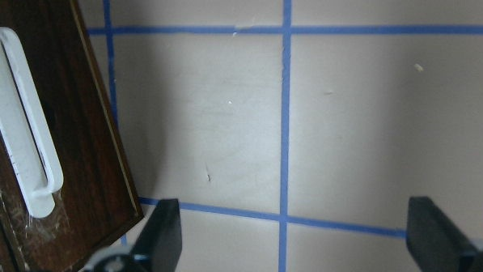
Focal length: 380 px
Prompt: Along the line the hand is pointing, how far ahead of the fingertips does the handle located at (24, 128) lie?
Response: Approx. 193 millimetres.

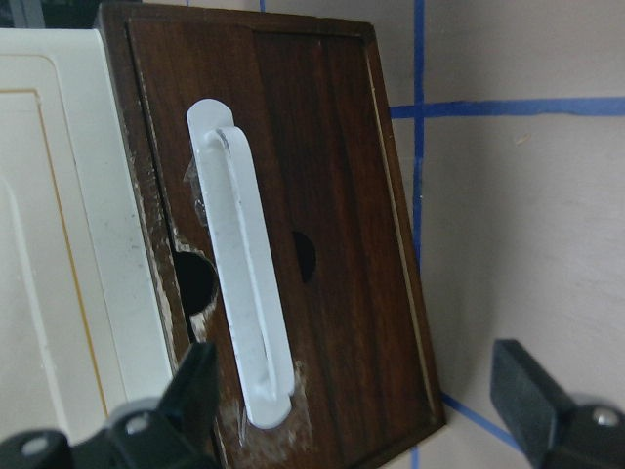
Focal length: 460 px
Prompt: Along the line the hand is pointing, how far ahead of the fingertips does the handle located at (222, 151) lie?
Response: Approx. 127 millimetres.

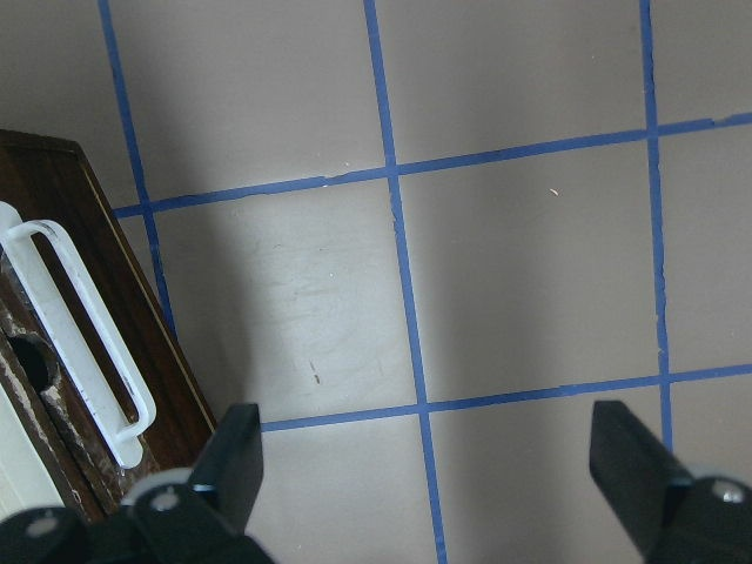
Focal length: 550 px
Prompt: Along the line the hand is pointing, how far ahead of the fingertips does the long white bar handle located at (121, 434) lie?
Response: Approx. 197 millimetres.

